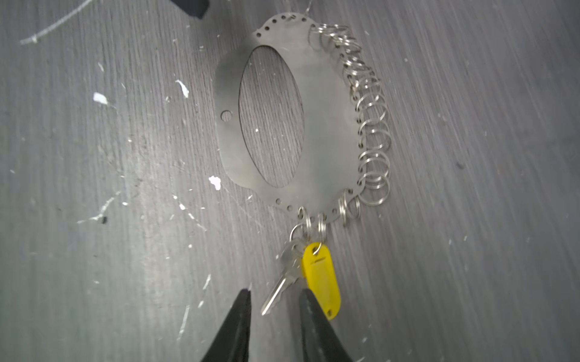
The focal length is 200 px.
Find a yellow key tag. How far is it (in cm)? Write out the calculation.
Location: (317, 265)
Endpoints: (307, 285), (336, 277)
Span in pixels = √((336 − 307)² + (285 − 277)²) = 30 px
Actual span ≈ 2.1 cm
Depth = focal length × actual span / span in pixels = 200 × 2.1 / 30 = 14.0 cm
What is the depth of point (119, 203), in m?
0.142
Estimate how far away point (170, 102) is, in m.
0.157
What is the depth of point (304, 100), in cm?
16.8
